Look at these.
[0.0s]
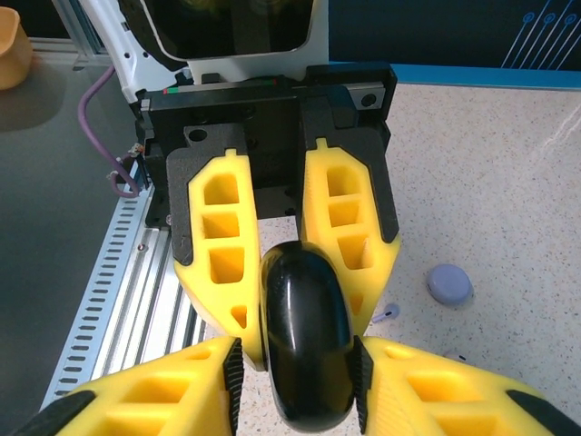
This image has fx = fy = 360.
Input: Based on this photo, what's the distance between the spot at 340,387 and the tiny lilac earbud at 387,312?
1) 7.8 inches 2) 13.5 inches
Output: 2
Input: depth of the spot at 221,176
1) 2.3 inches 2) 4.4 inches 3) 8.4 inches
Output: 2
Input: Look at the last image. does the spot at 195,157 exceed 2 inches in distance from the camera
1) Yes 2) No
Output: 1
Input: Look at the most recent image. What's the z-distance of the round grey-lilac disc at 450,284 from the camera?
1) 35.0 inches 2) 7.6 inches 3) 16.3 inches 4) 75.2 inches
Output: 3
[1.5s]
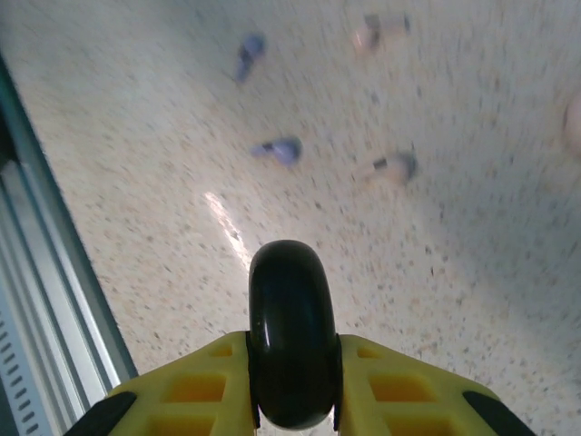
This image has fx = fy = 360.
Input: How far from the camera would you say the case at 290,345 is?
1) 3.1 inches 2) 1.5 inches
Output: 1
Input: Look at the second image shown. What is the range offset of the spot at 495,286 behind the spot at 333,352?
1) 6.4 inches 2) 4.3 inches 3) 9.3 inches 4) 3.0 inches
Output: 2
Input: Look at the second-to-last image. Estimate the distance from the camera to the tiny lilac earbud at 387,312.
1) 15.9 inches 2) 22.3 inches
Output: 1
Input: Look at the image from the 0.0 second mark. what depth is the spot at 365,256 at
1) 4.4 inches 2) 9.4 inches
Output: 1
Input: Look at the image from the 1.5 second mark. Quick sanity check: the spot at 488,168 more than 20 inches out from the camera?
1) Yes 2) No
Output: 2
